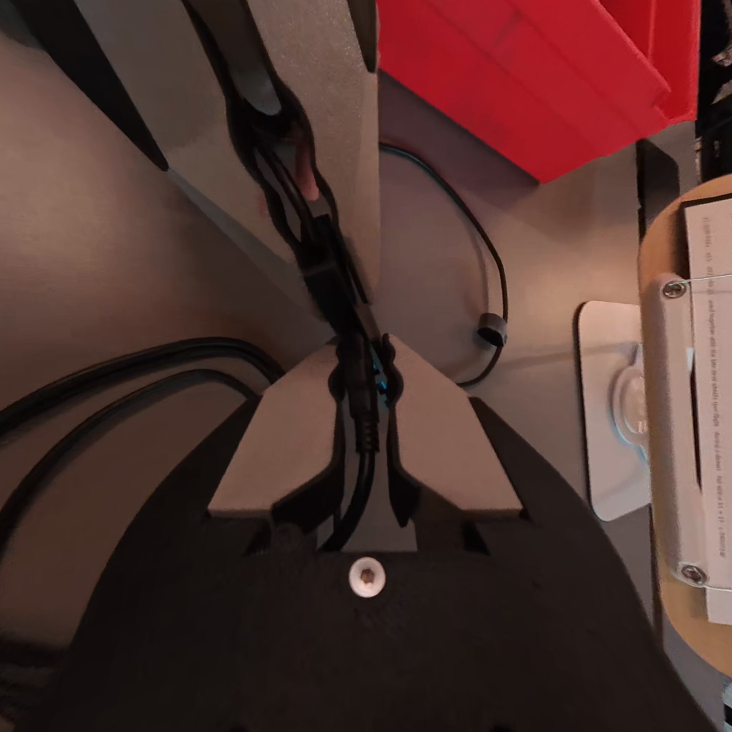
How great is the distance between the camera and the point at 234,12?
97 mm

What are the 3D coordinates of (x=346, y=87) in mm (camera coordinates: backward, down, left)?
(-84, -76, 5)

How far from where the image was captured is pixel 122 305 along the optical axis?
5.96 inches

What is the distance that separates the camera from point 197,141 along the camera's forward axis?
0.087 meters

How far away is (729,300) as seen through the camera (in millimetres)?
203

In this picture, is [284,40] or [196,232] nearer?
[284,40]

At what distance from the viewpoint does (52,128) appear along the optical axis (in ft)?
0.471

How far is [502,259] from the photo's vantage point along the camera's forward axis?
0.271 metres

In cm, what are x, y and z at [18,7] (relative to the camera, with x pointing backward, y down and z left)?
(-7.6, -8.9, 8.6)

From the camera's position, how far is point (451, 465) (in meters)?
0.074

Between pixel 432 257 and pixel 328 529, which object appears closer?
pixel 328 529

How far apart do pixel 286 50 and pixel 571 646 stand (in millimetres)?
138

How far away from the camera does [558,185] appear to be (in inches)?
12.29

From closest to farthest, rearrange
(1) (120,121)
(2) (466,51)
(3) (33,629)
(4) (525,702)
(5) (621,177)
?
1. (4) (525,702)
2. (1) (120,121)
3. (3) (33,629)
4. (2) (466,51)
5. (5) (621,177)

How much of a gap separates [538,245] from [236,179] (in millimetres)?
294

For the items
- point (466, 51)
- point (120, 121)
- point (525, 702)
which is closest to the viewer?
point (525, 702)

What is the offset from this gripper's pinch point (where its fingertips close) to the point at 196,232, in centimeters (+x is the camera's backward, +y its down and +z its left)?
(-1.5, -5.9, 9.2)

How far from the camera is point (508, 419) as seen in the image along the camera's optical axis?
263 mm

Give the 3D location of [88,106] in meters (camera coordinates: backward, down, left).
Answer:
(-0.150, -0.127, 0.135)

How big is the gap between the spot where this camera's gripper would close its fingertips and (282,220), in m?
0.067

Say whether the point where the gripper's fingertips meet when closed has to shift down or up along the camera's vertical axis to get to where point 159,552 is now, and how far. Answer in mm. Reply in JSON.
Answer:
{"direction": "down", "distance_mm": 48}

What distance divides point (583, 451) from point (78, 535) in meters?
0.386

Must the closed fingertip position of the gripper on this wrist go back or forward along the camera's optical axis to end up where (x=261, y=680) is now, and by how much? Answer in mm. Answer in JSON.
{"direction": "back", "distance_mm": 113}

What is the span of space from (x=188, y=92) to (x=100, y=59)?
22 mm

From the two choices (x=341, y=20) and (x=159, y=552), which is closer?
(x=159, y=552)

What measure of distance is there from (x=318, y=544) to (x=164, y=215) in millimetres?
204

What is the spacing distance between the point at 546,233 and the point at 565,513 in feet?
1.036
